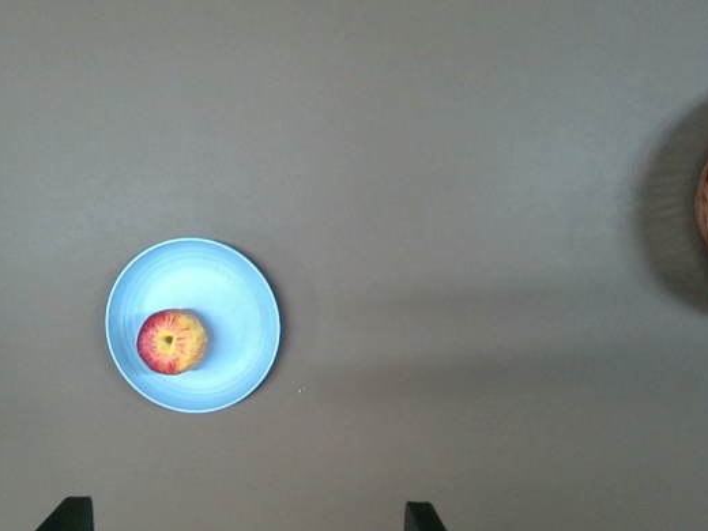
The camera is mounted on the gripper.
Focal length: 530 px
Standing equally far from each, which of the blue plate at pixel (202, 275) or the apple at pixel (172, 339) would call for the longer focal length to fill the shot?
The apple.

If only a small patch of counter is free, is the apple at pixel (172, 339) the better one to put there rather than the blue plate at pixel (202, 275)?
Yes.

